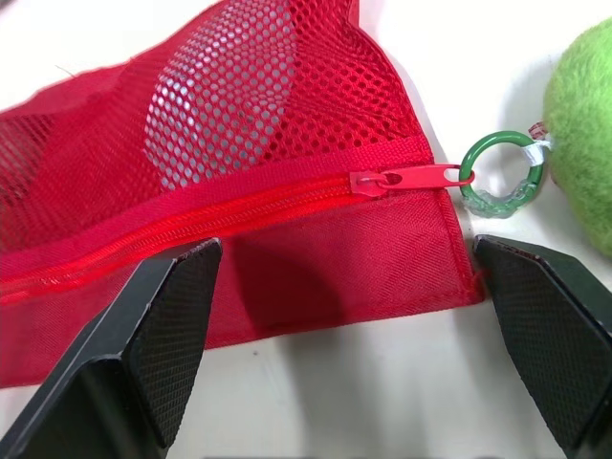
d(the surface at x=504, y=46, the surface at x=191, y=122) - 4.0 inches
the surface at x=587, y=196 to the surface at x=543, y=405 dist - 1.9 inches
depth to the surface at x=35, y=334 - 4.8 inches
